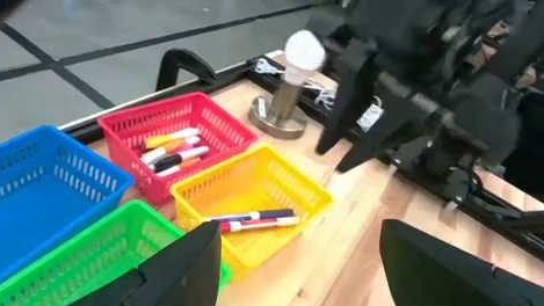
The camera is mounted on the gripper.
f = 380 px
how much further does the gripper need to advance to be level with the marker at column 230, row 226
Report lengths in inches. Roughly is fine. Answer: 10
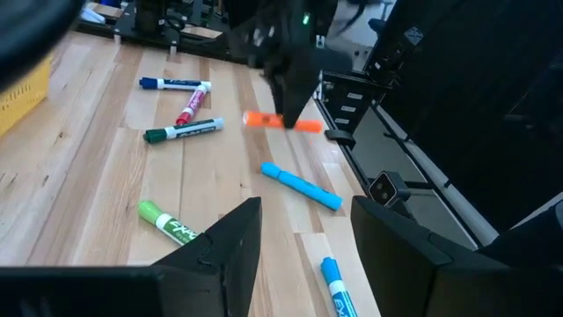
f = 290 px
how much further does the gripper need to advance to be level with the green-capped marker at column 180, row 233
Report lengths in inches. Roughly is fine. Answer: 6
